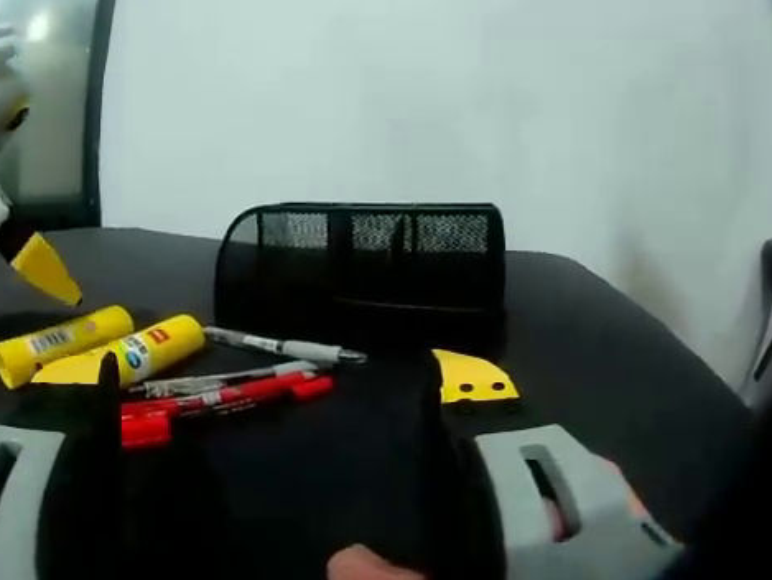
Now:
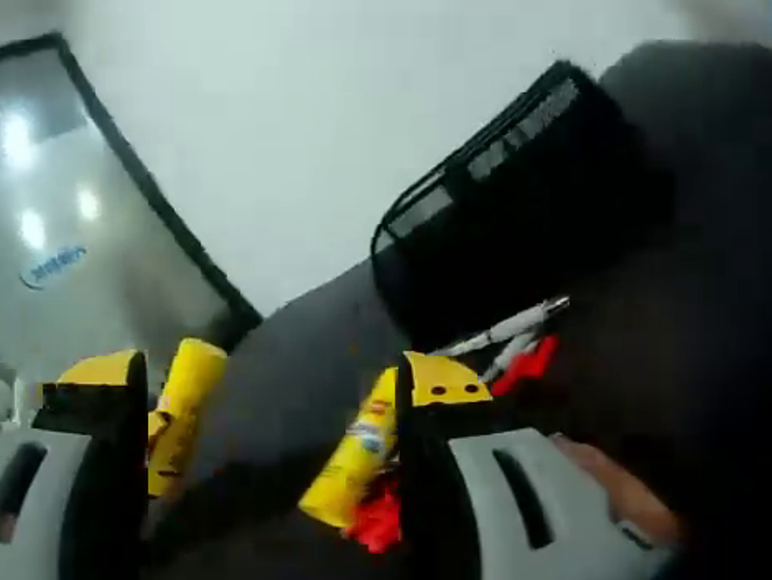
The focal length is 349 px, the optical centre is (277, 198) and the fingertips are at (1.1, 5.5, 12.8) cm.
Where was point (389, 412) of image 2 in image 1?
[169, 343]
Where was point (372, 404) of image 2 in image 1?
[154, 330]
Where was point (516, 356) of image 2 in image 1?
[293, 372]
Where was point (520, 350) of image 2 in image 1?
[300, 371]
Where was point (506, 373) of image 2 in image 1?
[275, 378]
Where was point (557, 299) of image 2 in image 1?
[353, 352]
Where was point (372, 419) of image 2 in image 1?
[146, 340]
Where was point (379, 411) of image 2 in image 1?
[157, 337]
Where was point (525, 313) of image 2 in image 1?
[319, 347]
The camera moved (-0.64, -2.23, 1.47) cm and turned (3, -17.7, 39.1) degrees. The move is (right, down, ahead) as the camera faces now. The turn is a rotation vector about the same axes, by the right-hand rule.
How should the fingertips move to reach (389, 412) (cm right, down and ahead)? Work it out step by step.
Same point in image 1: (169, 343)
Lens distortion: too large to triangulate
Estimated depth ≈ 16.8 cm
Right of the camera ≈ 6.5 cm
Down from the camera ≈ 12.5 cm
Offset = (right, down, depth) − fingertips = (6.5, 12.5, 16.8) − (1.1, 5.5, 12.8) = (5.4, 7.0, 4.0) cm
If I closed now, would that point be between the fingertips? no
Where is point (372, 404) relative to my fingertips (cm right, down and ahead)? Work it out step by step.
Same point in image 1: (154, 330)
Lens distortion: too large to triangulate
Estimated depth ≈ 17.8 cm
Right of the camera ≈ 5.7 cm
Down from the camera ≈ 12.4 cm
Offset = (right, down, depth) − fingertips = (5.7, 12.4, 17.8) − (1.1, 5.5, 12.8) = (4.6, 6.9, 5.0) cm
If I closed now, would that point be between the fingertips? no
